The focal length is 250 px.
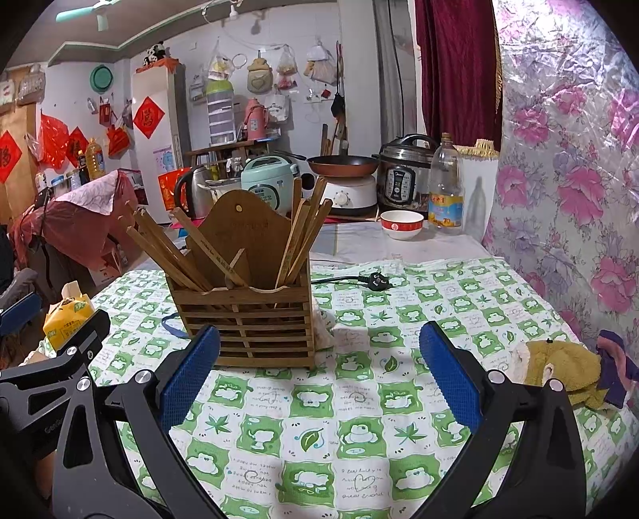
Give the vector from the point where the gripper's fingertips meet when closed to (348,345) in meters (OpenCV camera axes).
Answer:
(0.034, 0.076, 0.164)

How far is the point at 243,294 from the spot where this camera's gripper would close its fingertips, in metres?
0.11

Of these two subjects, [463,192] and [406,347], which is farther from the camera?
[463,192]

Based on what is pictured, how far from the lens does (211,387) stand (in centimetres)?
23.5

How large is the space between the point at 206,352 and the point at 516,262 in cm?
67.0

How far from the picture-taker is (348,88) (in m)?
1.77

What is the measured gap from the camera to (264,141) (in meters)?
1.85

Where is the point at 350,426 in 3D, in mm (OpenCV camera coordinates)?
(28, 160, 189)

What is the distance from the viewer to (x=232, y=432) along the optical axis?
0.18 metres

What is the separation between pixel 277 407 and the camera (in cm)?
21.5

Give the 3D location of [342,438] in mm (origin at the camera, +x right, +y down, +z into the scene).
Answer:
(20, 166, 177)

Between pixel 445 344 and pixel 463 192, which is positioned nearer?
pixel 445 344

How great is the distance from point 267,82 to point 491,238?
2245mm

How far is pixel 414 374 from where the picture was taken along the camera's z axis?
0.778 feet

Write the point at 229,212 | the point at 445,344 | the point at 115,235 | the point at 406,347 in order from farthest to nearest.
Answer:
the point at 115,235 > the point at 406,347 > the point at 229,212 > the point at 445,344

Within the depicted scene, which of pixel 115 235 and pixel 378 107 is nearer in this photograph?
pixel 115 235

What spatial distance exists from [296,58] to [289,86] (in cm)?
30.1

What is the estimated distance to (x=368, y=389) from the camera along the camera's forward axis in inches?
8.98

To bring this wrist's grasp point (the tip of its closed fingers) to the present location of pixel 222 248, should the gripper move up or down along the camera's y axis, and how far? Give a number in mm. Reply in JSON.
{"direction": "up", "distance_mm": 44}

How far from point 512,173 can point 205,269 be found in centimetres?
65.1

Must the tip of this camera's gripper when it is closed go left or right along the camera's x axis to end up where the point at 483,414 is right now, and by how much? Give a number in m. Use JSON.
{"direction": "right", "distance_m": 0.048}

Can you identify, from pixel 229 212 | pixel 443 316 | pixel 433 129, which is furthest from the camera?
pixel 433 129

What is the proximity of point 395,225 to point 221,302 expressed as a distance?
1.618 feet

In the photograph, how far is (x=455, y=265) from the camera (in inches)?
17.99

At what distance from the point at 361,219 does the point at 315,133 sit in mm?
1685

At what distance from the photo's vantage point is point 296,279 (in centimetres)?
21.9

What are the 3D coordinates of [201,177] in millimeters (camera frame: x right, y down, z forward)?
(-494, -325, 899)
